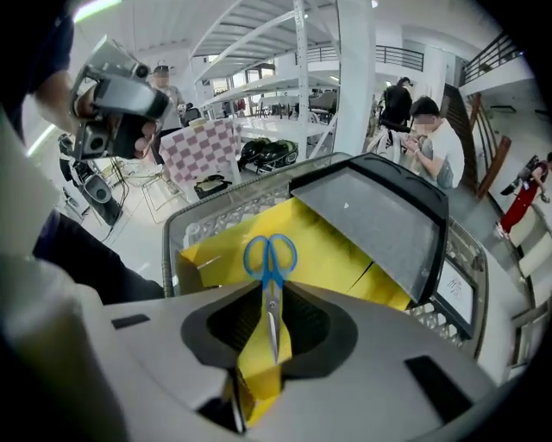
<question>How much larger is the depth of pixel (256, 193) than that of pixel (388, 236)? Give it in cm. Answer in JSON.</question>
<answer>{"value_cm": 19.1}</answer>
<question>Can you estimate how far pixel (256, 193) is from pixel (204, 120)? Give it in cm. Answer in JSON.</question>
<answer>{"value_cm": 119.7}</answer>
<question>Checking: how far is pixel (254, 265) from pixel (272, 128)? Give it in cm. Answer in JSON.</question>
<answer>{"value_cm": 121.9}</answer>
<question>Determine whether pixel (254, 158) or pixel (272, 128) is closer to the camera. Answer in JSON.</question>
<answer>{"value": "pixel (272, 128)"}</answer>
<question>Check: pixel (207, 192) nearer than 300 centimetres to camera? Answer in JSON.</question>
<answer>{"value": true}</answer>
